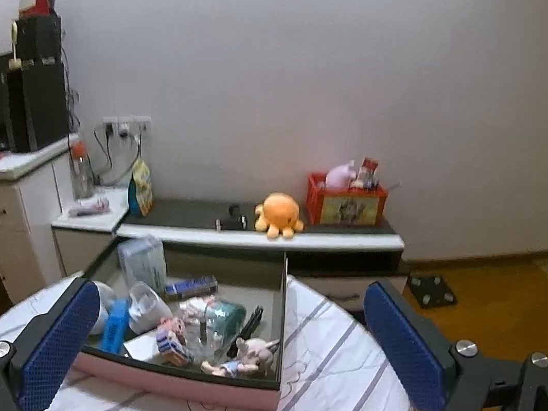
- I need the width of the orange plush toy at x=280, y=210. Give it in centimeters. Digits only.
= 15.9
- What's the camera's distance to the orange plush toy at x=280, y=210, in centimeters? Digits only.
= 121.0
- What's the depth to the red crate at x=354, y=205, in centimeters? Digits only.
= 126.2
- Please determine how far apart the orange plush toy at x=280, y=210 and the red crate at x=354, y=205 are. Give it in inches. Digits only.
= 13.1
